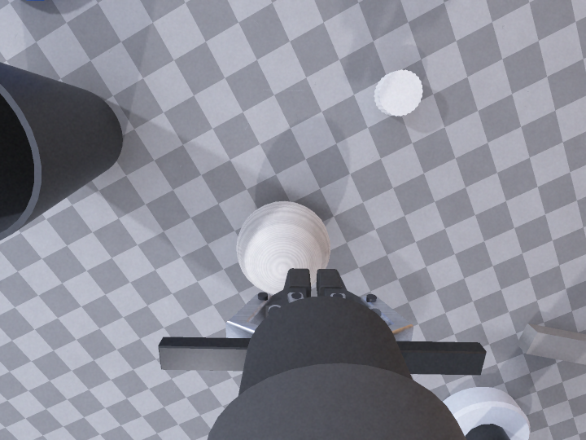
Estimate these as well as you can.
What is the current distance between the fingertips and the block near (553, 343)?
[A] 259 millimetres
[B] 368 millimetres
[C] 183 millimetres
A

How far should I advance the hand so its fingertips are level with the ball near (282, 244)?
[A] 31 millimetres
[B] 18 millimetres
A

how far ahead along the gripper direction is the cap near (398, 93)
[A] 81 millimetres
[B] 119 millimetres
A

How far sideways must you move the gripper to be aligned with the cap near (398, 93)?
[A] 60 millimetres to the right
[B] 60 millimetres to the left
A

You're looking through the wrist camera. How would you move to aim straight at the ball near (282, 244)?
18 millimetres to the left; 6 millimetres up

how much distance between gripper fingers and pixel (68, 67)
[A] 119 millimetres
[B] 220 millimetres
B

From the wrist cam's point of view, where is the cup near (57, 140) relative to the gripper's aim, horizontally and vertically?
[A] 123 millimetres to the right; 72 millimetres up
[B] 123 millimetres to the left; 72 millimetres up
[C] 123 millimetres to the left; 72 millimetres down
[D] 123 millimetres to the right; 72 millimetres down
B

